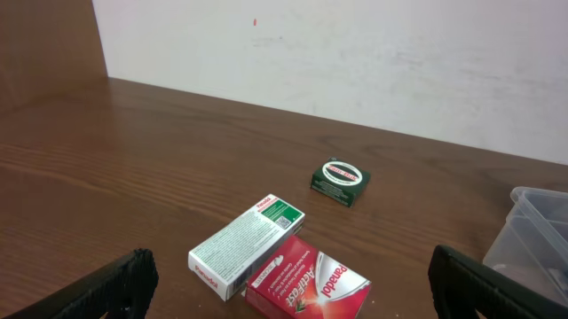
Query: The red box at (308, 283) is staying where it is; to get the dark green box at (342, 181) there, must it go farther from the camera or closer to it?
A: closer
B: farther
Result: A
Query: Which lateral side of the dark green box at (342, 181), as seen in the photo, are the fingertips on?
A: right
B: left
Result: B
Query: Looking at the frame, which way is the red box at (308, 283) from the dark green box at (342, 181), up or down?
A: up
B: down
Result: B
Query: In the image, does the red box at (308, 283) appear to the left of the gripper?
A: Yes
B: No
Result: B
